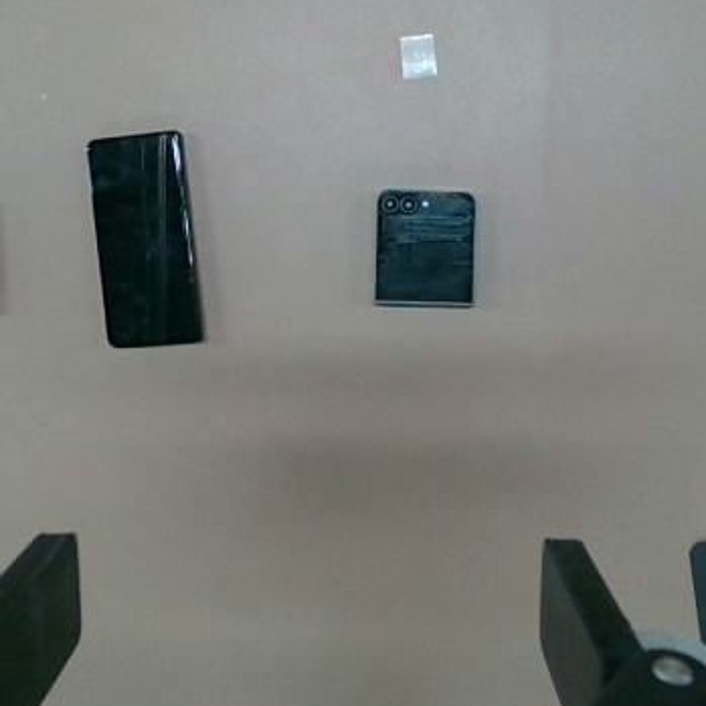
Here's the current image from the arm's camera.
1. From the camera's view, is it false that the flip phone is to the left of the gripper?
yes
2. If the gripper needs to reach the flip phone, does it go right or left from the camera's viewpoint?
right
